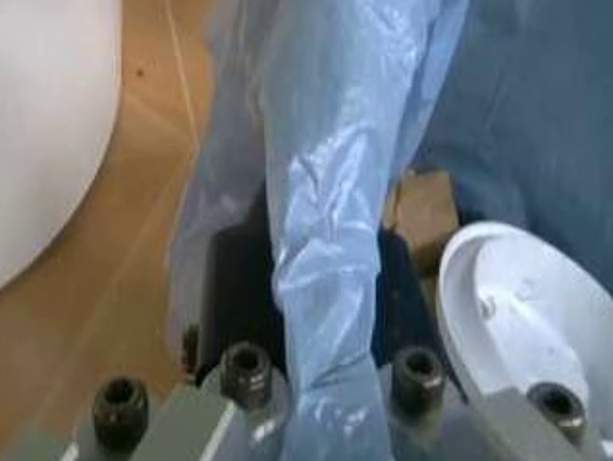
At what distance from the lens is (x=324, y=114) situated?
0.109m

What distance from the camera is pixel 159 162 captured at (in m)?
0.487

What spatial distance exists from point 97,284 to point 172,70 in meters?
0.159

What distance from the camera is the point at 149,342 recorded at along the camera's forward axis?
0.434 metres

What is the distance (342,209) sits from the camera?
0.356 ft

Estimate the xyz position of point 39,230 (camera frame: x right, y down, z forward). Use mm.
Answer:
(-183, 0, 409)

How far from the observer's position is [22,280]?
1.404 ft

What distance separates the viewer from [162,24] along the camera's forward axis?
535mm

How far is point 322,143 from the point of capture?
0.355 ft

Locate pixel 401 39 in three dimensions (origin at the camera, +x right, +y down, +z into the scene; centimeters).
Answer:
(1.7, -2.7, 11.8)

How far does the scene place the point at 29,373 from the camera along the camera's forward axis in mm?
407

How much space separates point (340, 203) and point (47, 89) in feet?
0.898
